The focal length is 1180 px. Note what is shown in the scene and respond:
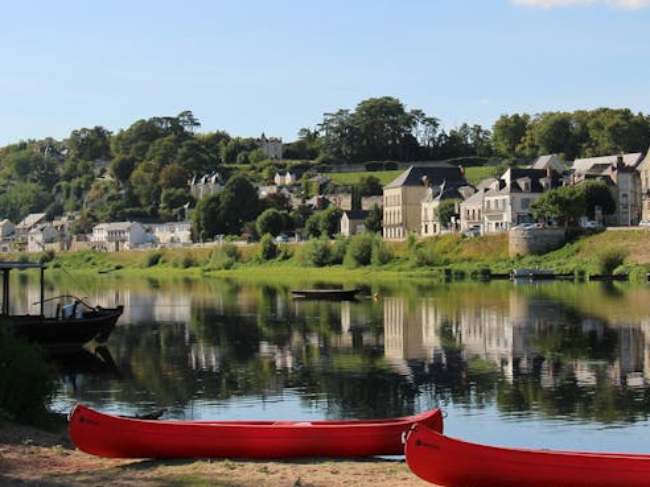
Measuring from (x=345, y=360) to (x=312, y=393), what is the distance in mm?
8459

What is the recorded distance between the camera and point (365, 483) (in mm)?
17718

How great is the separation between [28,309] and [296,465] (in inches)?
2149

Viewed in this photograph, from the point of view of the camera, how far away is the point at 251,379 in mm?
35565

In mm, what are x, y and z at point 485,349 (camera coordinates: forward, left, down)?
(43396, -5885, 3865)

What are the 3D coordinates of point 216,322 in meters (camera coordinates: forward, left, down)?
(59.34, 5.38, 3.91)

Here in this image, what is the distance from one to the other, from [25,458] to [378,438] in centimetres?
576

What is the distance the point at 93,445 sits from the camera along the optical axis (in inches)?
793

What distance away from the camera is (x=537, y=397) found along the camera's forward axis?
3024cm

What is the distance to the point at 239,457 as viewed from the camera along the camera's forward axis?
66.0 feet

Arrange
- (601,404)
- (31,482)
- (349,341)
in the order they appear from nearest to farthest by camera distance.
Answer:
(31,482) < (601,404) < (349,341)

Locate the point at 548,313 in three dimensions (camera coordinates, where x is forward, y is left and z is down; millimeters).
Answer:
(58987, -11196, 3501)

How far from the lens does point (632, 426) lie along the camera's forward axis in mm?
25317

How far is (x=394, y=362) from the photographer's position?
39962 mm

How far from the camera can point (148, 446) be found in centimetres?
2024

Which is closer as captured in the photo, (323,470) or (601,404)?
(323,470)

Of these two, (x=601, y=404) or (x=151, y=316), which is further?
(x=151, y=316)

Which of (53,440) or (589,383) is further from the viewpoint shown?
(589,383)

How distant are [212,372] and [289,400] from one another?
23.9 ft

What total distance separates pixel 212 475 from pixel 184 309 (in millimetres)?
52804

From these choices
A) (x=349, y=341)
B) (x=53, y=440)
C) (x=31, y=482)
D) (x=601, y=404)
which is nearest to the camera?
(x=31, y=482)

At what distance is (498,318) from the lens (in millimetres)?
57025

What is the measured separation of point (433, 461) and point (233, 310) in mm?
51642
